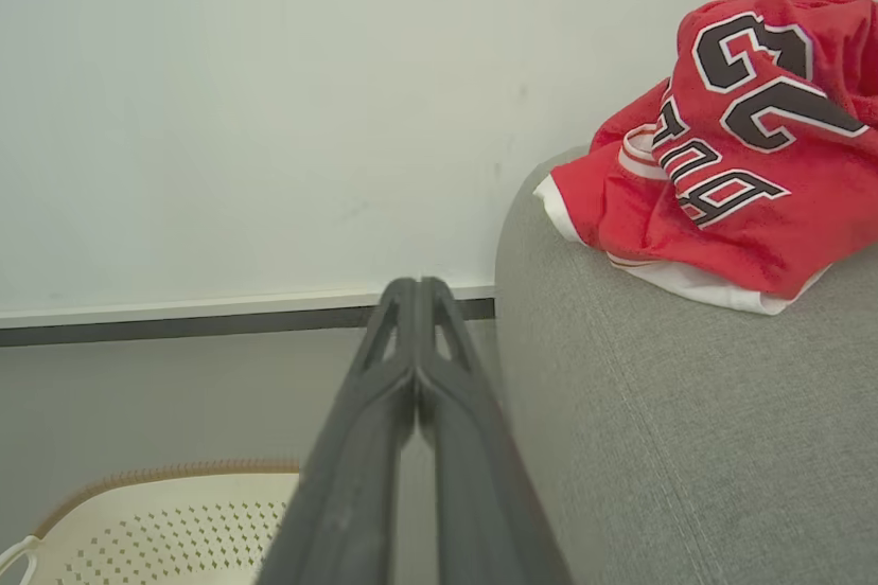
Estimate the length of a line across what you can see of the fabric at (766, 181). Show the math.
Real size ~ 16.0 cm
Opposite edges: (680, 27), (819, 274)
Size in pixels = sqrt((819 - 680)**2 + (274 - 27)**2) = 283 px
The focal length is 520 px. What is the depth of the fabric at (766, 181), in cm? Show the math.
Distance = focal length * real size / size in pixels = 520 * 16.0 / 283 = 29.4 cm
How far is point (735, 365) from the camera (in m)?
0.258
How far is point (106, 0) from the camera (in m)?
0.559
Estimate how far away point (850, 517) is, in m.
0.190
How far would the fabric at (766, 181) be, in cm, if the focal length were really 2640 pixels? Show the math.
Distance = focal length * real size / size in pixels = 2640 * 16.0 / 283 = 149.3 cm
